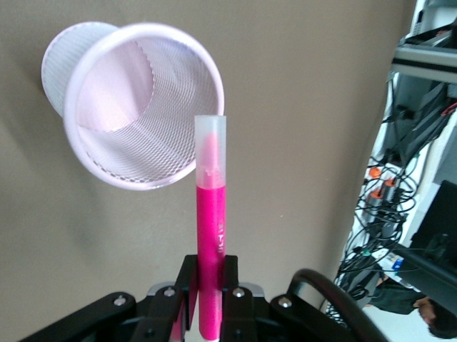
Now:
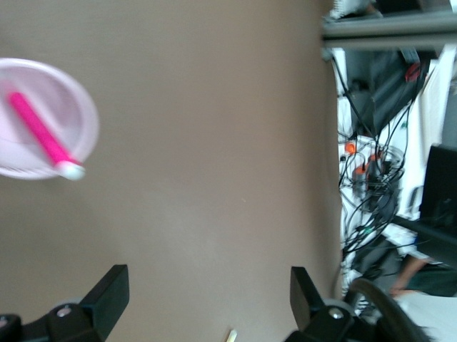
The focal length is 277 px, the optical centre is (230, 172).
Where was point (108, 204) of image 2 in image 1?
[161, 209]
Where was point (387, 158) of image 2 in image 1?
[401, 187]
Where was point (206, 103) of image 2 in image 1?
[279, 109]
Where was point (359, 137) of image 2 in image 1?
[388, 164]
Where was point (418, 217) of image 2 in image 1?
[410, 246]
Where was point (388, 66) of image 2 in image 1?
[437, 98]
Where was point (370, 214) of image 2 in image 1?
[370, 236]
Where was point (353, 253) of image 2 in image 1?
[346, 272]
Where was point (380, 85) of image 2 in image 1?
[425, 115]
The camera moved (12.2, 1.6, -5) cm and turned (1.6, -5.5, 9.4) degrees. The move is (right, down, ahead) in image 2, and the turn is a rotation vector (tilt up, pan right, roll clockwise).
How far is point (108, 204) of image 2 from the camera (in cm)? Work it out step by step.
Match in image 1: (161, 209)
Lens distortion: small
With the camera's turn undone = (161, 209) rotated by (-1.6, 5.5, -9.4) degrees = (196, 225)
Shift in x = 196 - 108 = 88 px
Pixels from centre = 196 - 230 = -34 px
Depth = (focal length · move right - pixels from centre · move ahead) / shift = (277 · 12.2 - (-34) · (-5)) / 88 = (3379.4 - 170) / 88 = 3209.4 / 88 = 36.5 cm
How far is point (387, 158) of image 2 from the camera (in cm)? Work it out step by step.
Match in image 1: (401, 187)
Lens distortion: small
With the camera's turn undone = (401, 187) rotated by (-1.6, 5.5, -9.4) degrees = (441, 164)
Shift in x = 441 - 387 = 54 px
Pixels from centre = 441 - 230 = 211 px
Depth = (focal length · move right - pixels from centre · move ahead) / shift = (277 · 12.2 - 211 · (-5)) / 54 = (3379.4 - (-1055)) / 54 = 4434.4 / 54 = 82.1 cm
